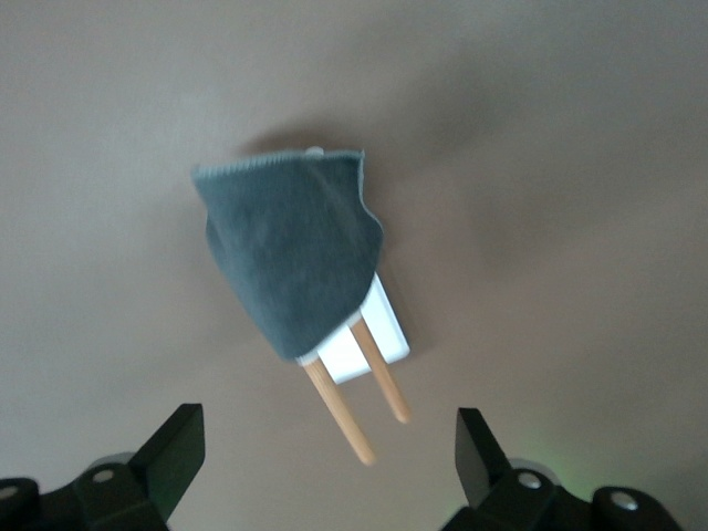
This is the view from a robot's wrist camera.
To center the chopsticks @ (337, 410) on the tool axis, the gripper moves 0.2 inches to the left and 2.6 inches down.
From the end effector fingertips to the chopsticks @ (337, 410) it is 7.3 inches.
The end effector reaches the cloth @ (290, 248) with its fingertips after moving 1.4 inches to the left, 2.6 inches up and 5.2 inches forward.
